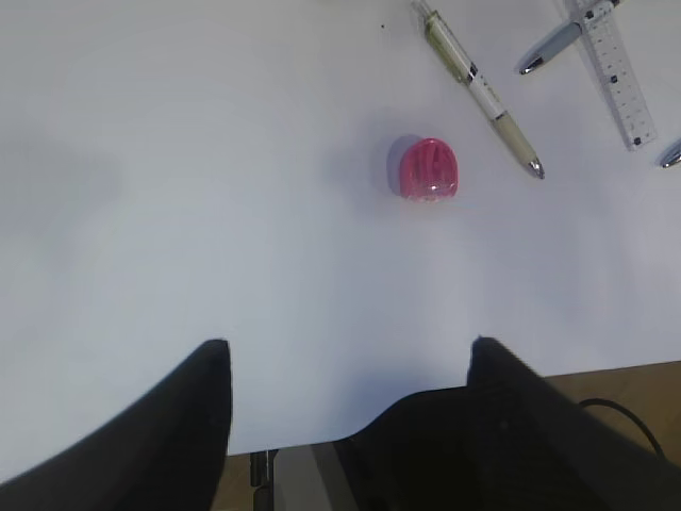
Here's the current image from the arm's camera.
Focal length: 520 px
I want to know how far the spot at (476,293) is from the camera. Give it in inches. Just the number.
14.5
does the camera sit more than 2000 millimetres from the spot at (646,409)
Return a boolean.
False
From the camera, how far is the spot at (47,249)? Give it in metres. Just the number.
0.313
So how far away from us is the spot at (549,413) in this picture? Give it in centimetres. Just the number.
8.5
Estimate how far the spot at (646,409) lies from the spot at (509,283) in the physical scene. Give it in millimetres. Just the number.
1098
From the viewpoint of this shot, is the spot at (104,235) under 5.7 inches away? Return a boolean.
False
